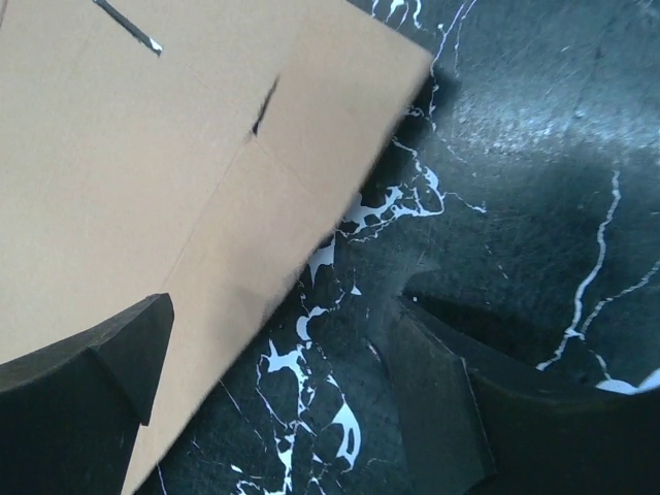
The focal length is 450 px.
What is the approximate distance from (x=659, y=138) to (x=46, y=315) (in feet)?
0.972

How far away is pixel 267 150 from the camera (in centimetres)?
17.6

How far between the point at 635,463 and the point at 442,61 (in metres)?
0.129

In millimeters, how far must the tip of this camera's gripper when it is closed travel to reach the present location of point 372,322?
41

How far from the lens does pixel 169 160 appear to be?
200 millimetres

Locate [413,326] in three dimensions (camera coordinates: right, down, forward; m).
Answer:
(0.021, 0.020, 0.115)

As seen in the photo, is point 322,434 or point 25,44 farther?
point 25,44

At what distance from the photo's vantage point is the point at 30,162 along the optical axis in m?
0.243

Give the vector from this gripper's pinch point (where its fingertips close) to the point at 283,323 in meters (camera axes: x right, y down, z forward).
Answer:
(-0.001, 0.012, 0.037)

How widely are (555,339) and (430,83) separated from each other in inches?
3.57

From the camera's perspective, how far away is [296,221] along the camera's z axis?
0.565 feet

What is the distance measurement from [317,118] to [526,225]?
0.079 metres

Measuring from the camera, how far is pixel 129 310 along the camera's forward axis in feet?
0.390

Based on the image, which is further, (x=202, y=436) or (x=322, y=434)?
(x=202, y=436)

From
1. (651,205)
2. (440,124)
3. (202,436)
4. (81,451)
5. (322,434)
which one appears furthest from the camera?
(202,436)

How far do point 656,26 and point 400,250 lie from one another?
0.093 metres

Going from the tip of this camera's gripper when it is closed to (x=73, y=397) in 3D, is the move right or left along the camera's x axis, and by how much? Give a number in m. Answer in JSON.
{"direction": "left", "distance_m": 0.029}

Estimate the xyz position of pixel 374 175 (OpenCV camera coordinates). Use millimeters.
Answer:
(16, -25, 161)

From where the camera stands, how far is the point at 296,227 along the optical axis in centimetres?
17.2

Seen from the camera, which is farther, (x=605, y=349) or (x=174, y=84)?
(x=174, y=84)

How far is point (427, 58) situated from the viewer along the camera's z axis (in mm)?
143

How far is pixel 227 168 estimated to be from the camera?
0.186m

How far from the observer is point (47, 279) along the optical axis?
24.9 cm

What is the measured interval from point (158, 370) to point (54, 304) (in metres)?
0.161

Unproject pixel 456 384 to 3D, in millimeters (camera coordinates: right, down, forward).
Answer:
(24, 26, 85)

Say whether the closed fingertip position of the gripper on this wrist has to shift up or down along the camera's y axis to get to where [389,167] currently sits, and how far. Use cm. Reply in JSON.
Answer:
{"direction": "up", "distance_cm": 4.7}

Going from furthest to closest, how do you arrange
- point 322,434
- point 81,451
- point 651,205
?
point 322,434 > point 651,205 > point 81,451
